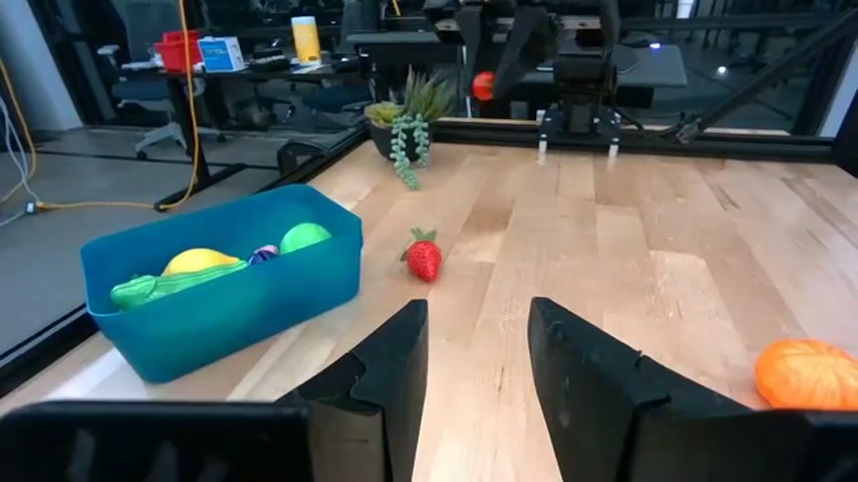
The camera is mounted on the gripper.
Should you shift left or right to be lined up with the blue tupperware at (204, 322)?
left

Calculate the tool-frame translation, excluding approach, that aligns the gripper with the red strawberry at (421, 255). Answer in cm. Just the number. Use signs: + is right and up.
(-2.1, -8.2)

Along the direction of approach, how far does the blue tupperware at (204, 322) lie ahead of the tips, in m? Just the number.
0.156

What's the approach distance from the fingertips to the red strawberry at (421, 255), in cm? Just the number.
25.7

